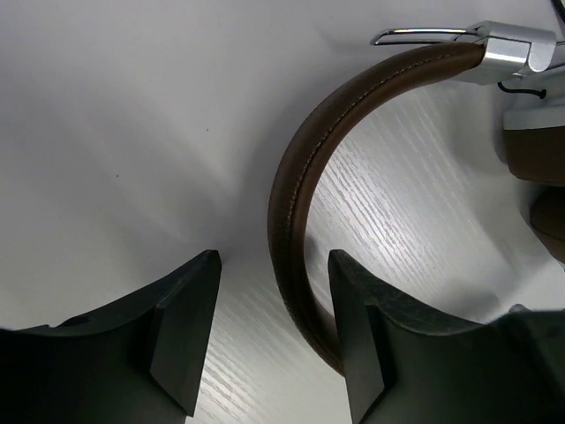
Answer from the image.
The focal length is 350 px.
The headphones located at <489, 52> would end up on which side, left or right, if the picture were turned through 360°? right
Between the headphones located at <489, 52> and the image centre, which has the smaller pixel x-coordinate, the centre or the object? the centre
